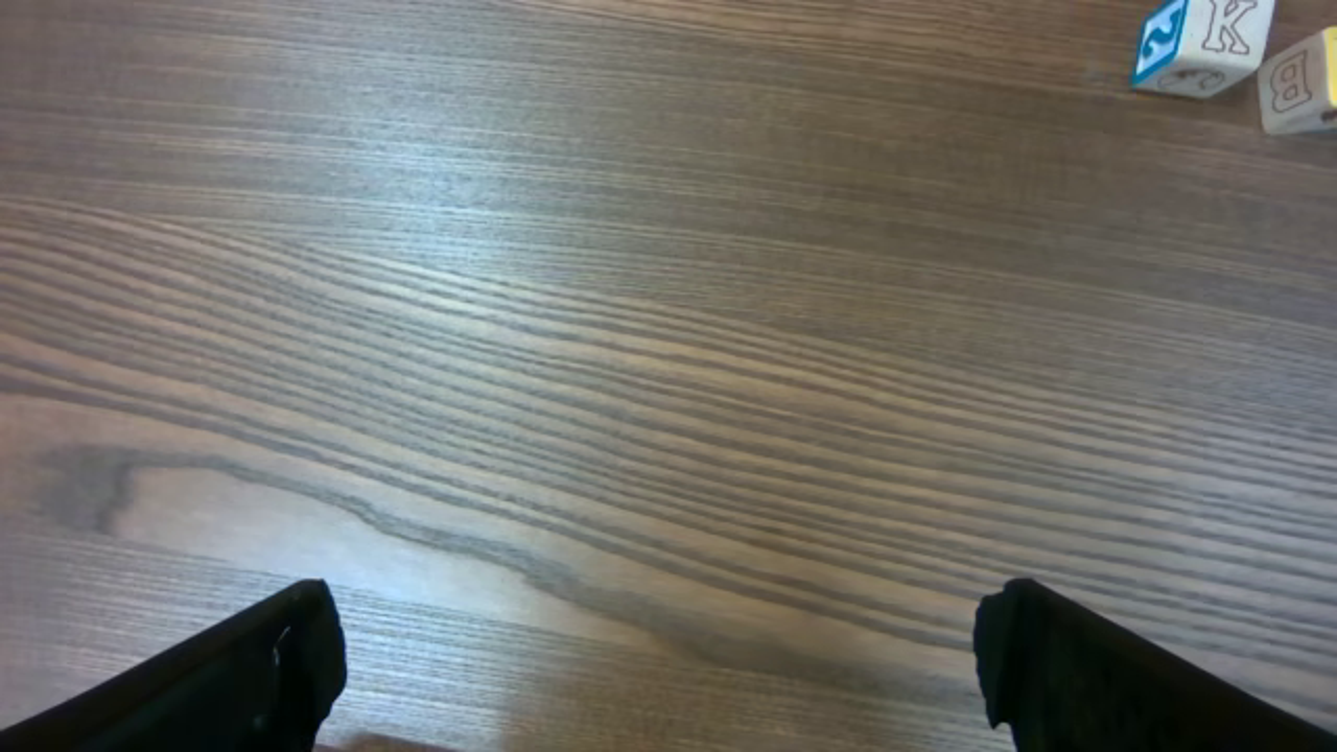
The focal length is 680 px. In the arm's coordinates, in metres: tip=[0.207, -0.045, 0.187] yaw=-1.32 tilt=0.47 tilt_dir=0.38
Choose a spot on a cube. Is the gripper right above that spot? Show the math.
Cube: at (1204, 34)
Spot straight below the gripper: (698, 460)
Gap right in the image ~ 0.189 m
Gap up in the image ~ 0.164 m
Image right, in the arm's axes = (cos(yaw), sin(yaw)) = (cos(-1.32), sin(-1.32)) = (0.248, -0.969)
Image up, in the arm's axes = (-sin(yaw), cos(yaw)) = (0.969, 0.248)
Move = gap right * image right + gap up * image up = 0.189 * (0.248, -0.969) + 0.164 * (0.969, 0.248) = (0.206, -0.142) m
Goal = tip + move = (0.207, -0.045) + (0.206, -0.142) = (0.413, -0.187) m
Distance to move = sqrt(0.206**2 + (-0.142)**2) = 0.250 m
Lined up (within 0.02 m)? 0.250 >= 0.02, so no
